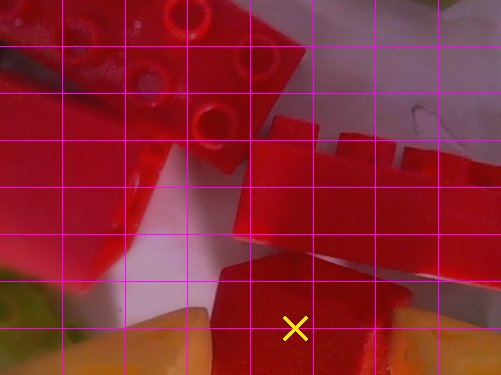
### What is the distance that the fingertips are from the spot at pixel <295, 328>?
4 millimetres

